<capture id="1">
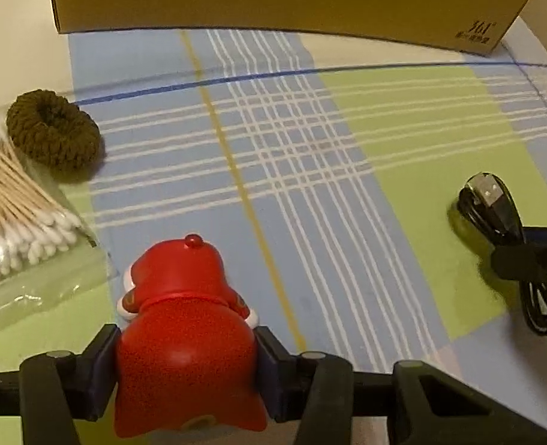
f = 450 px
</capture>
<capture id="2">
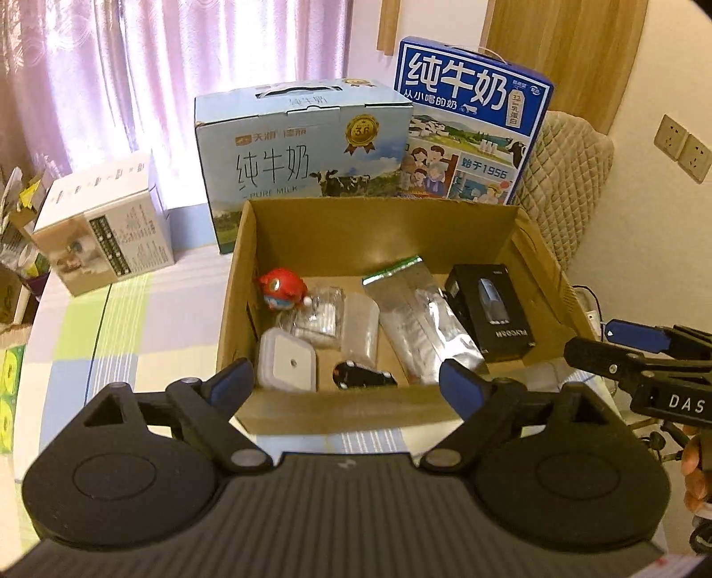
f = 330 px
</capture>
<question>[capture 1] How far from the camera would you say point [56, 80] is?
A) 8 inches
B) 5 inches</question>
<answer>A) 8 inches</answer>
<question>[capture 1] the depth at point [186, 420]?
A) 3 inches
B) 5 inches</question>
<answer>B) 5 inches</answer>
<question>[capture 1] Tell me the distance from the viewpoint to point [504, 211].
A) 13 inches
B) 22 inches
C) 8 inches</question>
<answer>C) 8 inches</answer>
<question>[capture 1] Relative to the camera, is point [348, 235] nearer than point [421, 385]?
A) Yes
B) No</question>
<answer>B) No</answer>
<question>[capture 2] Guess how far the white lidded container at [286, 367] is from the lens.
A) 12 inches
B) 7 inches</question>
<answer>A) 12 inches</answer>
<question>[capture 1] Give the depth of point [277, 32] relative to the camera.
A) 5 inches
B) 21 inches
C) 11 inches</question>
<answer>C) 11 inches</answer>
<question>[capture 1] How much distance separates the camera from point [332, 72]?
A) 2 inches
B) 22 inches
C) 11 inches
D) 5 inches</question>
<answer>C) 11 inches</answer>
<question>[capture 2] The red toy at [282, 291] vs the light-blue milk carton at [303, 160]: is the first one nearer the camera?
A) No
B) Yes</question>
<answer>B) Yes</answer>
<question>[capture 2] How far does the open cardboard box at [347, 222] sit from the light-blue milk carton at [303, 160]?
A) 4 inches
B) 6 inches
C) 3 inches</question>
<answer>A) 4 inches</answer>
